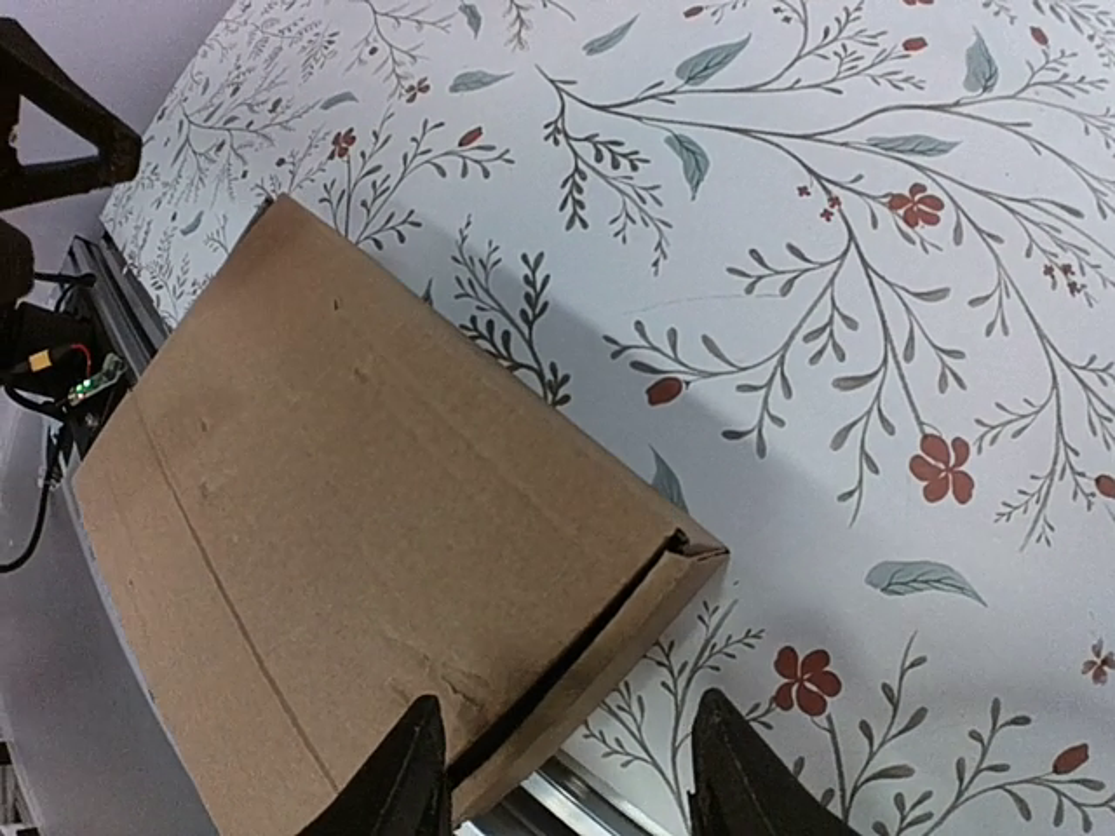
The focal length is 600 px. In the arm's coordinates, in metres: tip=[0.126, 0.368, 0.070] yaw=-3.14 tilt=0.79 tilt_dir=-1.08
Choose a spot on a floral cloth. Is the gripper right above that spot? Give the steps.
Floral cloth: pixel (788, 242)
Going straight down, the gripper lands at: (613, 694)
Error right in the picture ~ 0.043 m
Error up in the picture ~ 0.112 m
Picture right, in the arm's axes = (cos(yaw), sin(yaw)) = (cos(-3.14), sin(-3.14)) = (-1.000, -0.002)
Picture up, in the arm's axes = (-sin(yaw), cos(yaw)) = (0.002, -1.000)
Move = error right * picture right + error up * picture up = 0.043 * (-1.000, -0.002) + 0.112 * (0.002, -1.000) = (-0.043, -0.112) m
New position = tip + move = (0.126, 0.368) + (-0.043, -0.112) = (0.083, 0.256) m
Distance to move = sqrt((-0.043)**2 + (-0.112)**2) = 0.120 m
Lined up (within 0.02 m)? 0.120 >= 0.02, so no
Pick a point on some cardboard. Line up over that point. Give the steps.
Cardboard: pixel (345, 523)
Going straight down, the gripper lands at: (613, 694)
Error right in the picture ~ -0.056 m
Error up in the picture ~ 0.037 m
Picture right, in the arm's axes = (cos(yaw), sin(yaw)) = (cos(-3.14), sin(-3.14)) = (-1.000, -0.002)
Picture up, in the arm's axes = (-sin(yaw), cos(yaw)) = (0.002, -1.000)
Move = error right * picture right + error up * picture up = -0.056 * (-1.000, -0.002) + 0.037 * (0.002, -1.000) = (0.056, -0.037) m
New position = tip + move = (0.126, 0.368) + (0.056, -0.037) = (0.182, 0.331) m
Distance to move = sqrt(0.056**2 + (-0.037)**2) = 0.067 m
Already lined up (within 0.02 m)? 0.067 >= 0.02, so no
